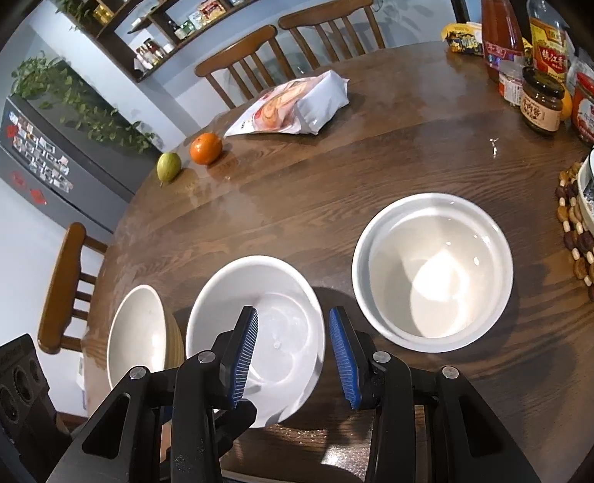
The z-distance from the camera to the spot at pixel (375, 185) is 0.21 m.
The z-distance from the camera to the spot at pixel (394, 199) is 0.19 m.
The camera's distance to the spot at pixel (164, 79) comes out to 0.97 m.
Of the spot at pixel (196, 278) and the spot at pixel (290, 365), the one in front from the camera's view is the spot at pixel (290, 365).
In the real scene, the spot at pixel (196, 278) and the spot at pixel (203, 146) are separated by 0.23 m, point to point.
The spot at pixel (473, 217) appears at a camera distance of 0.10 m.
